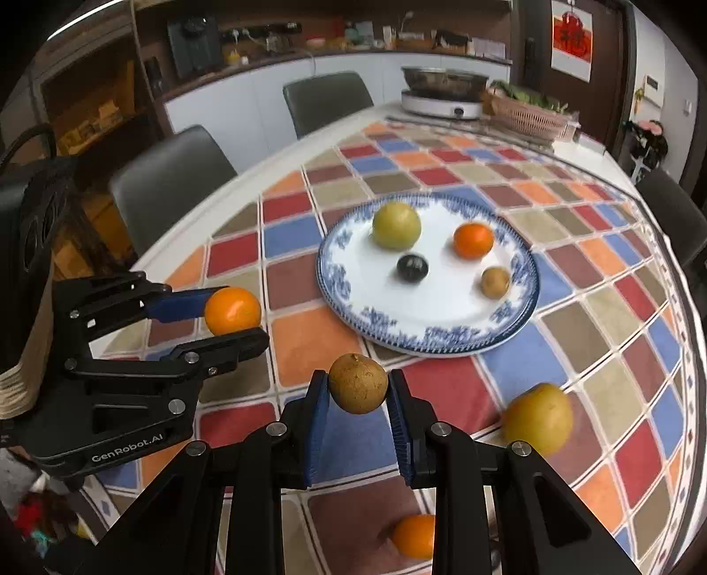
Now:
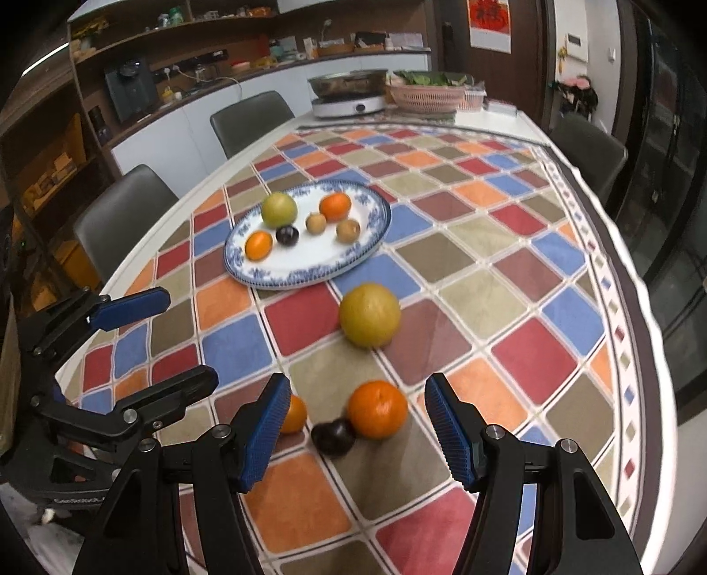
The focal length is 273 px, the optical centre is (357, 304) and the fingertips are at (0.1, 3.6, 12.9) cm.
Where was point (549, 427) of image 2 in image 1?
[632, 528]
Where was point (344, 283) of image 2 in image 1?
[493, 360]
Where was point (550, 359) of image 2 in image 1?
[648, 463]
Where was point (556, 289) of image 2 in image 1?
[661, 388]
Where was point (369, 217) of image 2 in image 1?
[512, 266]
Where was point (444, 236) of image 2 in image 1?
[582, 308]
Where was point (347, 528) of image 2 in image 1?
out of view
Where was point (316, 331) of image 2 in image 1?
[463, 420]
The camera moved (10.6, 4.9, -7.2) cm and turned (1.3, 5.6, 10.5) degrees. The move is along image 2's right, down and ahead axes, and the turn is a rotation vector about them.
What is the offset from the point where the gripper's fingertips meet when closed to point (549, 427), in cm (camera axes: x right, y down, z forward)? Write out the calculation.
Match in image 1: (632, 528)
Lens distortion: too large to triangulate
Depth by eye ≈ 15.9 cm
Right of the camera ≈ 15.1 cm
Down from the camera ≈ 9.6 cm
Offset = (right, down, depth) - fingertips = (15.1, 9.6, 15.9) - (0.1, 3.6, 12.9) = (15.0, 6.0, 3.0) cm
Is that point where the fingertips would close? no
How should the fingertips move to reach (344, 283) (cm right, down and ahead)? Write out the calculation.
Match in image 1: (493, 360)
Lens distortion: too large to triangulate
Depth by eye ≈ 27.4 cm
Right of the camera = (x - centre x) · depth / focal length = (344 - 357) · 27.4 / 273 = -1.3 cm
Down from the camera = (y - centre y) · depth / focal length = (283 - 304) · 27.4 / 273 = -2.1 cm
Offset = (right, down, depth) - fingertips = (-1.3, -2.1, 27.4) - (0.1, 3.6, 12.9) = (-1.4, -5.7, 14.5) cm
Is that point where the fingertips would close? no
